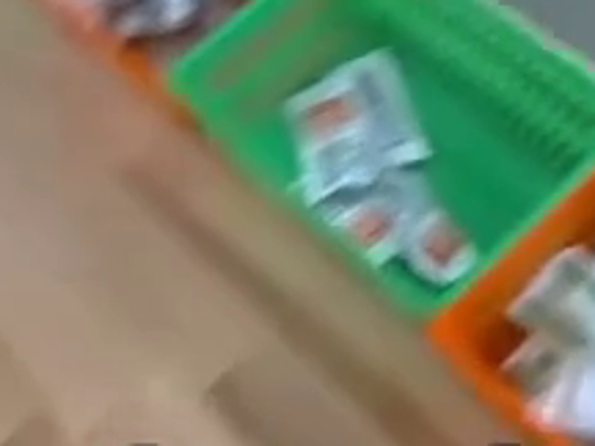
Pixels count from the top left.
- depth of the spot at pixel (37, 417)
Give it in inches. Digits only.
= 14.5
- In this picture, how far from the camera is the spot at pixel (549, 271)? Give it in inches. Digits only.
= 13.3
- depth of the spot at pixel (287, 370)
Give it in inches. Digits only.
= 14.3
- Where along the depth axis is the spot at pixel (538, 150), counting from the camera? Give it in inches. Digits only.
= 14.9
